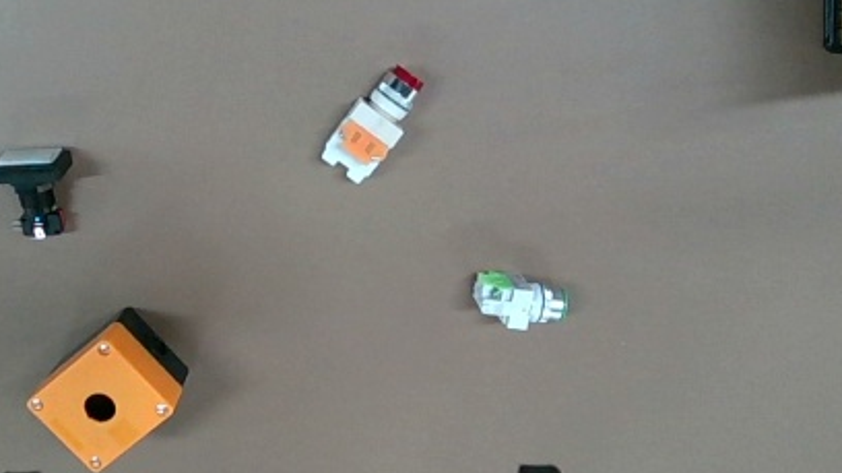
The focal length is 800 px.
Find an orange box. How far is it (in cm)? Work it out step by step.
Location: (116, 391)
Opposite edges: (62, 439), (164, 346)
Span in the image = √((164 - 62)² + (439 - 346)²) = 138 px
Actual span ≈ 9.3 cm
Depth = focal length · actual span / span in the image = 800 · 9.3 / 138 = 53.9 cm
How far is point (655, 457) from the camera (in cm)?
62.6
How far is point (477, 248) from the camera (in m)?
0.586
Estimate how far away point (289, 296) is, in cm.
59.4
